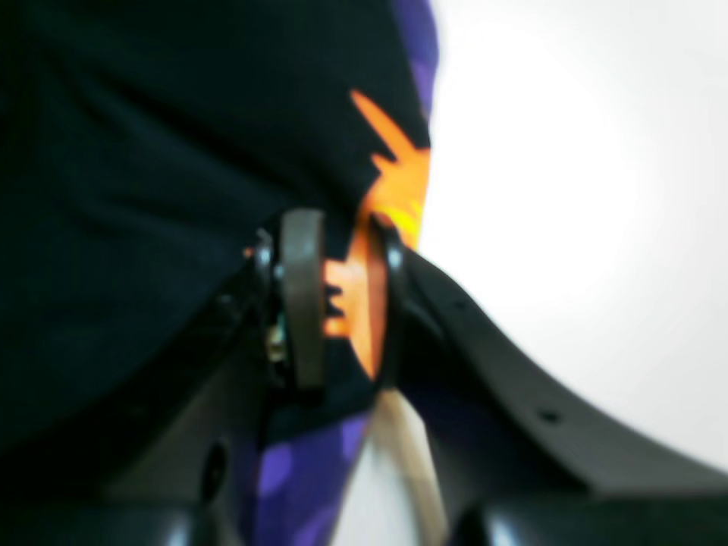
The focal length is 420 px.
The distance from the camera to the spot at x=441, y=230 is 13.2 centimetres.
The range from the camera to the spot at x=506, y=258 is 12.7 centimetres.
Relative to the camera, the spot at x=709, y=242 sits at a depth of 11.9 centimetres.
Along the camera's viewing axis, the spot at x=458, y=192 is 13.5 centimetres out.
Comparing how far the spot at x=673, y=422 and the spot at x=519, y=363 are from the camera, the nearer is the spot at x=519, y=363.
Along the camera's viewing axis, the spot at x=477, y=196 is 13.3 centimetres out.
